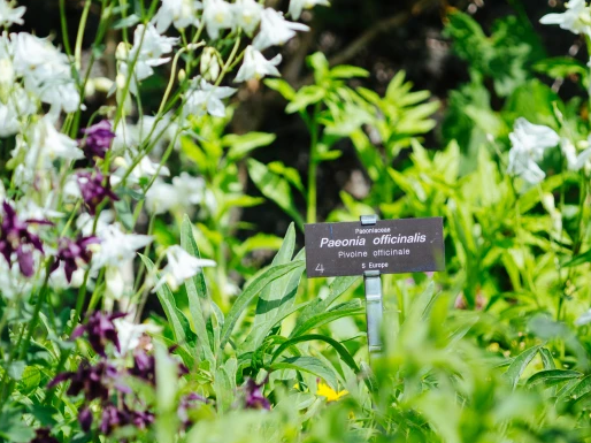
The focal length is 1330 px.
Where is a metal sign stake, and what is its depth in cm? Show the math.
Pixel: (373, 299)
Opposite edges: (369, 214), (375, 356)
Apparent size = sqrt((375 - 369)**2 + (356 - 214)**2) = 142 px
Physical size ~ 11.4 cm
Depth = focal length * physical size / apparent size = 1330 * 11.4 / 142 = 106.8 cm
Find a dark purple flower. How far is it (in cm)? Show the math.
Pixel: (91, 381)
Opposite edges: (51, 381), (129, 389)
Apparent size = sqrt((129 - 51)**2 + (389 - 381)**2) = 78 px
Physical size ~ 4.8 cm
Depth = focal length * physical size / apparent size = 1330 * 4.8 / 78 = 81.8 cm
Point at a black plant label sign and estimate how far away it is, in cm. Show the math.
Pixel: (374, 247)
Opposite edges: (305, 251), (442, 244)
Apparent size = sqrt((442 - 305)**2 + (251 - 244)**2) = 137 px
Physical size ~ 11.2 cm
Depth = focal length * physical size / apparent size = 1330 * 11.2 / 137 = 108.7 cm
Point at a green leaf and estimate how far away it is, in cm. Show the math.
Pixel: (253, 295)
Opposite edges: (220, 344), (302, 259)
Apparent size = sqrt((302 - 220)**2 + (344 - 259)**2) = 118 px
Physical size ~ 9.6 cm
Depth = focal length * physical size / apparent size = 1330 * 9.6 / 118 = 108.2 cm
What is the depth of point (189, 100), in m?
0.902
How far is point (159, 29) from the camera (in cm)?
89.1
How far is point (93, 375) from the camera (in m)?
0.809
